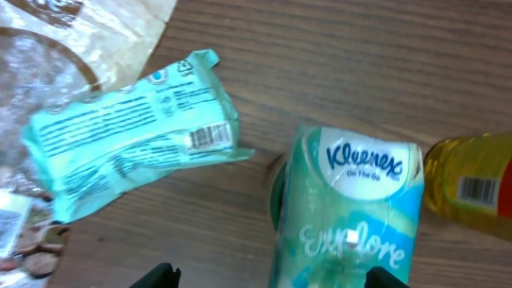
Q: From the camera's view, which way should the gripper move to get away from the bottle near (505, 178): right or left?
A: left
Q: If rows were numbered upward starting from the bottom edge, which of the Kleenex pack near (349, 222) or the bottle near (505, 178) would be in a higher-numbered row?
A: the bottle
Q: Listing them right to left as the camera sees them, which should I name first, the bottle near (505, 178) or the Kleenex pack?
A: the bottle
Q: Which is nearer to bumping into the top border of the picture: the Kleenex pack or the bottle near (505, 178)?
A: the bottle
